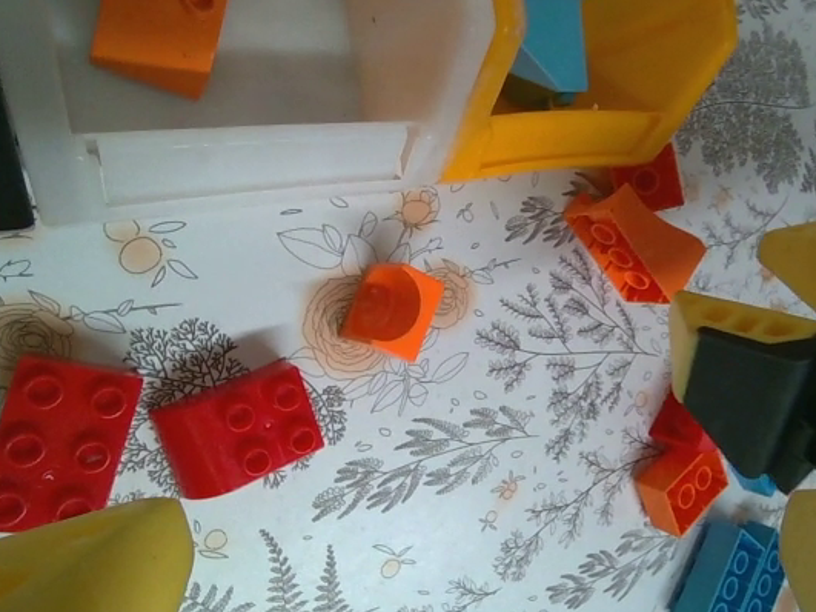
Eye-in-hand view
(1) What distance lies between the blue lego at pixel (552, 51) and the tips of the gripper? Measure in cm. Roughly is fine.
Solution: 20 centimeters.
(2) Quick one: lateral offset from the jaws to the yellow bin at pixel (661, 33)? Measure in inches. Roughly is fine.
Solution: 3 inches right.
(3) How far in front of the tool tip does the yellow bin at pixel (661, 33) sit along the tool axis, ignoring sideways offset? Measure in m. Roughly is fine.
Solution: 0.21 meters.
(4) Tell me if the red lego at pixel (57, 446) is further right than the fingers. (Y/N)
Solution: N.
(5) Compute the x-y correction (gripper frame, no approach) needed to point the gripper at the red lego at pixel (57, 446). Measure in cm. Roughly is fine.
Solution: 12 centimeters left, 4 centimeters down.
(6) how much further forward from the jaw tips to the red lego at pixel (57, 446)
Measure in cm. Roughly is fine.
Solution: 6 centimeters.
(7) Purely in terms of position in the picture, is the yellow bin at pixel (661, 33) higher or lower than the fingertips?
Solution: Higher.
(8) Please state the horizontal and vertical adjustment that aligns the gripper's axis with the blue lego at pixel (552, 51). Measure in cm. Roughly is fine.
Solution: 3 centimeters right, 6 centimeters up.
